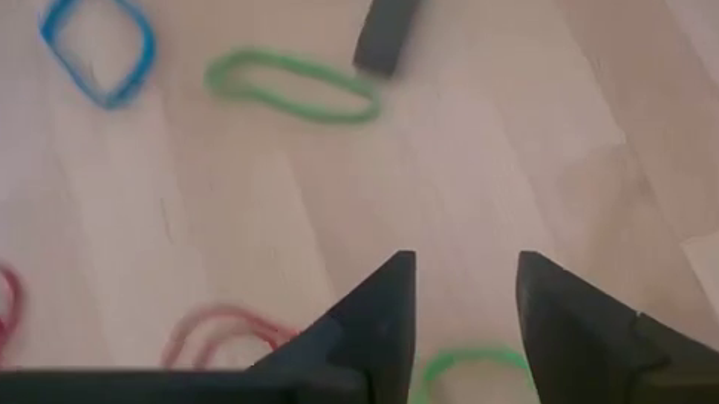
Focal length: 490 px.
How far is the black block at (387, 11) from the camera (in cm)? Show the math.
Physical size ≈ 2.0 cm
Edges: (370, 6), (413, 21)
Size in the image = √((413 − 370)² + (21 − 6)²) = 46 px
Depth = focal length × physical size ÷ size in the image = 490 × 2.0 ÷ 46 = 21.3 cm
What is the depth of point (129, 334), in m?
0.196
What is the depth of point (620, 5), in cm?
22.5
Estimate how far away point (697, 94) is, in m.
0.214
